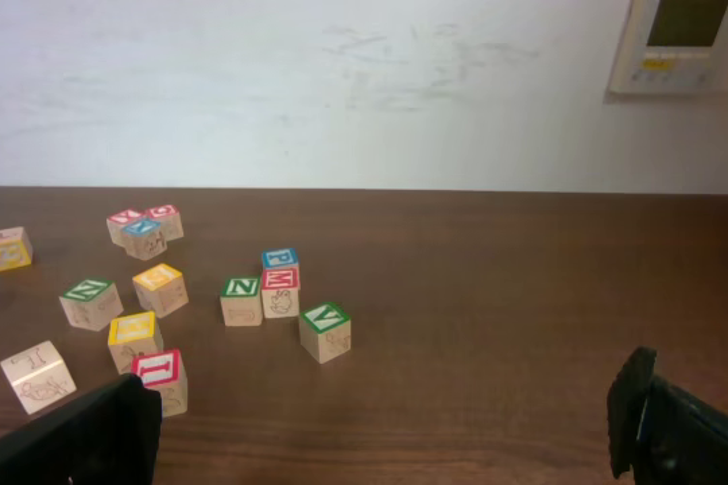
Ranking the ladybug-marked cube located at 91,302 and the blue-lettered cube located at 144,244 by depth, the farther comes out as the blue-lettered cube.
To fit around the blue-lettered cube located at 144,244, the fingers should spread 0.042 meters.
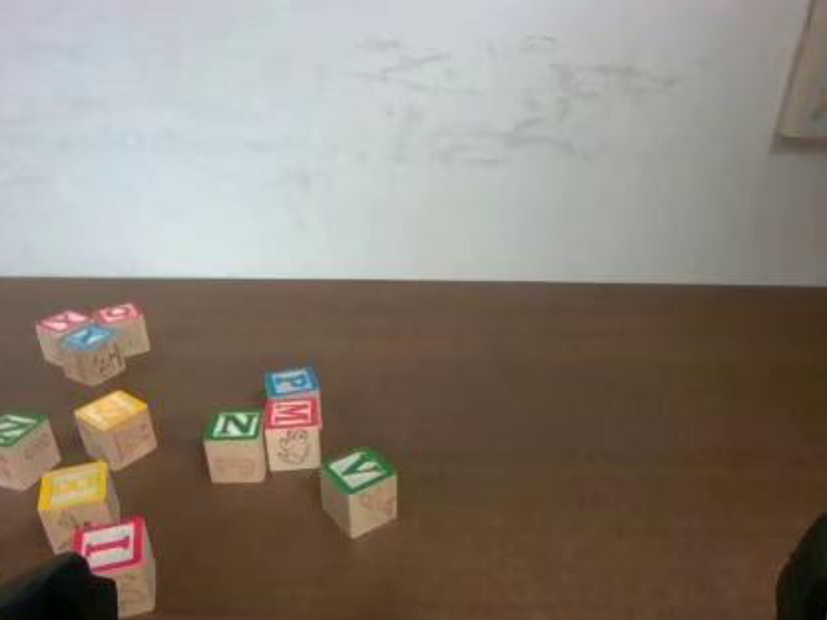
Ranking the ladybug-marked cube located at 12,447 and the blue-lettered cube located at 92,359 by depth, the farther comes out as the blue-lettered cube.
